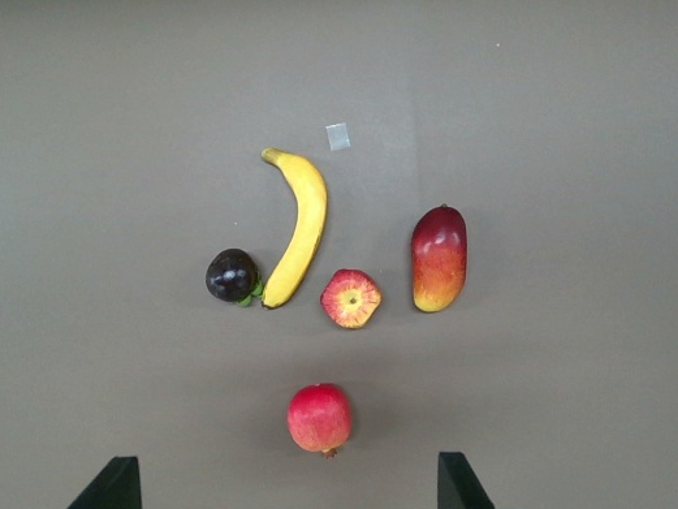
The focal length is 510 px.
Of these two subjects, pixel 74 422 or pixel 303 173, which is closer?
pixel 303 173

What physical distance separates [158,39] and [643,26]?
1.860 feet

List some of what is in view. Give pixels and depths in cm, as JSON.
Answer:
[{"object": "apple", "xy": [350, 298], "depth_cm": 56.1}]

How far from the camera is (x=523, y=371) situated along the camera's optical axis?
2.032 feet

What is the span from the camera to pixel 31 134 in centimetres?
61.1

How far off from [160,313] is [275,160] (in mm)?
237

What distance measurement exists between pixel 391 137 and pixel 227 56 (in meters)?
0.217

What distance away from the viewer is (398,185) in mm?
615

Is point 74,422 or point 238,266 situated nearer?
point 238,266

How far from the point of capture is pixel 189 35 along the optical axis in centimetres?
60.3

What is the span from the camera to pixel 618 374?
2.025 ft

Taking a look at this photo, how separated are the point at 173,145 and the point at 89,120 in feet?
0.356

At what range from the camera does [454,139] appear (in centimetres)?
61.0

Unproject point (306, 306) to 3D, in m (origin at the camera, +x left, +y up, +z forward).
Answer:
(0.041, -0.065, 0.622)

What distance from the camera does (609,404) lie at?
0.619 meters

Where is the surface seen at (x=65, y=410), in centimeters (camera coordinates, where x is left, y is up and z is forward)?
(35.3, -20.2, 62.9)

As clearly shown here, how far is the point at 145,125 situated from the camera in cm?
60.9
